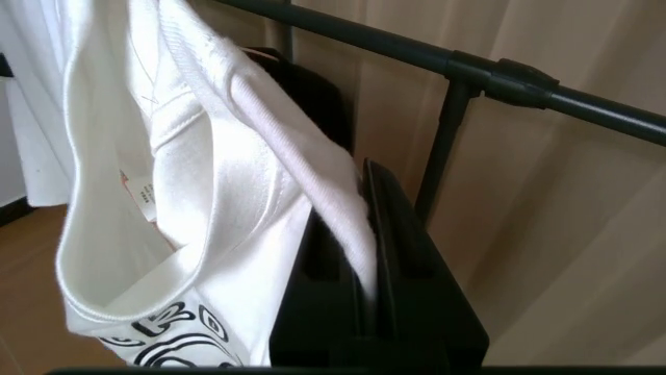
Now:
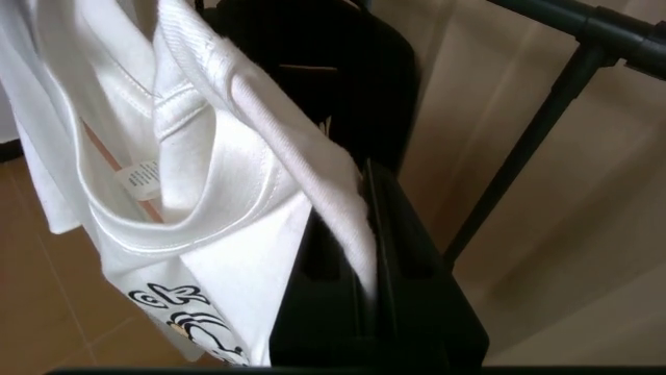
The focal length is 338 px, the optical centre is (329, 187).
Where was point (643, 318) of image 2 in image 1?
[585, 300]
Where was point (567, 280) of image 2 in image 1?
[517, 278]
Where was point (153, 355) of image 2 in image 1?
out of view
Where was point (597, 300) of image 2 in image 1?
[546, 291]
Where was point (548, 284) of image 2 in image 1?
[504, 284]
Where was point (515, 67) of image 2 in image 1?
[426, 94]
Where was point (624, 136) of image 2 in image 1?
[526, 143]
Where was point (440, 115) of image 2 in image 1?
[375, 143]
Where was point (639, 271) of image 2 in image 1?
[570, 258]
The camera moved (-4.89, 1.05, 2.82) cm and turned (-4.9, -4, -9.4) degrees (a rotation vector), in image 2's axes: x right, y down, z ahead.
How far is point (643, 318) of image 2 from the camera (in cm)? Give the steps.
Match in image 1: (585, 300)
Lens distortion: too large to triangulate
Depth ~ 49.3 cm
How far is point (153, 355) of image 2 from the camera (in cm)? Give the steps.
Match in image 1: out of view, so can't triangulate
Depth ~ 110.2 cm
